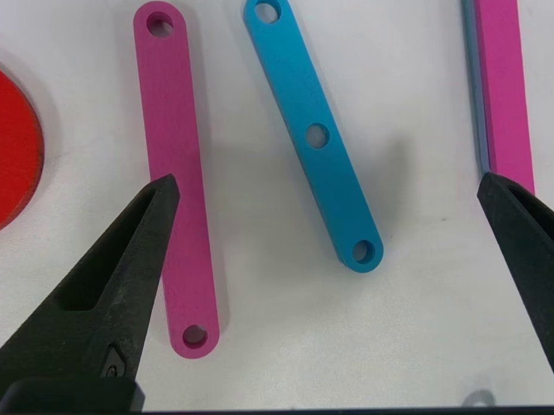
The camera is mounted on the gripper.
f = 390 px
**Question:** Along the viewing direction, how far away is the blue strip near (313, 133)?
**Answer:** 15.5 cm

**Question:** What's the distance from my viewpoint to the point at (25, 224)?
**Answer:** 13.9 cm

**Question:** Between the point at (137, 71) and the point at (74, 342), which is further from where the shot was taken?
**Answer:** the point at (137, 71)

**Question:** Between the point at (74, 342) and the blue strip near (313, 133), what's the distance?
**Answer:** 11.2 cm

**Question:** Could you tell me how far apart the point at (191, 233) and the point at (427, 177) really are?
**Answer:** 10.3 cm

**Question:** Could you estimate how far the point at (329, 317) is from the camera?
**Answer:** 16.0 cm

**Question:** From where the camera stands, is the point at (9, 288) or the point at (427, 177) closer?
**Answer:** the point at (9, 288)

